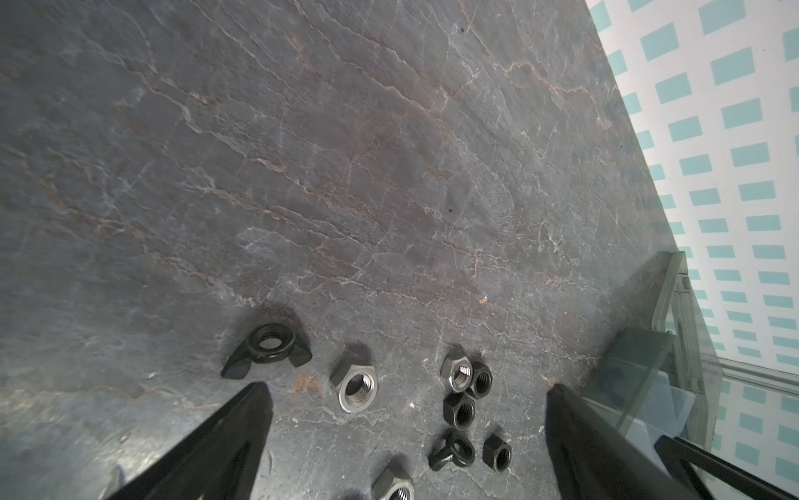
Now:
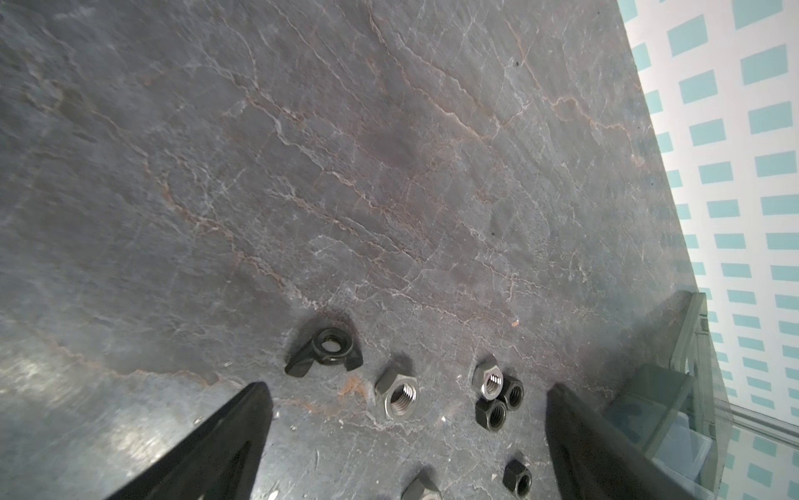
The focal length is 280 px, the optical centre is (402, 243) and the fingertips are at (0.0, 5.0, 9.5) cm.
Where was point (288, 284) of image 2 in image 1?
[217, 283]
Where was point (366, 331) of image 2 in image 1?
[315, 324]
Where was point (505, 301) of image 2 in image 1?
[470, 278]
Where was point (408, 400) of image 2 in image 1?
[367, 390]
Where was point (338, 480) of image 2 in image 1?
[297, 480]
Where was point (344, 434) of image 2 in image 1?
[300, 433]
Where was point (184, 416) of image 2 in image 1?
[107, 434]
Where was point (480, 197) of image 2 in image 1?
[432, 173]
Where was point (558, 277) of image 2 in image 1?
[527, 249]
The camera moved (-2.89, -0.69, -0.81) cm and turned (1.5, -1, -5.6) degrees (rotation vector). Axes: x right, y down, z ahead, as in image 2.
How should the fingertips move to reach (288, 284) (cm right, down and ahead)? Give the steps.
Same point in image 1: (217, 283)
Lens distortion: small
Corrected for the turn = (217, 283) rotated by (-1.5, 1, 5.6) degrees = (220, 272)
Disparity in x = 220 - 288 = -68 px
Pixels from centre = 220 - 402 = -182 px
Depth = (focal length * move right - pixels from centre * move ahead) / disparity = (280 * (-2.89) - (-182) * (-0.81)) / (-68) = (-809.2 - 147.42) / (-68) = -956.62 / (-68) = 14.1 cm
Right of the camera = (x - centre x) * depth / focal length = (288 - 402) * 14.1 / 280 = -5.7 cm
Down from the camera = (y - centre y) * depth / focal length = (284 - 243) * 14.1 / 280 = 2.1 cm
Offset = (right, down, depth) - fingertips = (-5.7, 2.1, 14.1) - (0.0, 5.0, 9.5) = (-5.7, -2.9, 4.6) cm
Between the fingers? no
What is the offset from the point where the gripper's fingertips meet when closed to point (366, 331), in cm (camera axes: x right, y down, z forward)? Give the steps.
Same point in image 1: (315, 324)
Lens distortion: small
Corrected for the turn = (315, 324) rotated by (-1.5, 1, 5.6) degrees = (312, 323)
Disparity in x = 312 - 366 = -54 px
Pixels from centre = 312 - 402 = -90 px
Depth = (focal length * move right - pixels from centre * move ahead) / disparity = (280 * (-2.89) - (-90) * (-0.81)) / (-54) = (-809.2 - 72.9) / (-54) = -882.1 / (-54) = 16.3 cm
Right of the camera: about -2.1 cm
Down from the camera: about 4.8 cm
Offset = (right, down, depth) - fingertips = (-2.1, 4.8, 16.3) - (0.0, 5.0, 9.5) = (-2.1, -0.2, 6.8) cm
Between the fingers? no
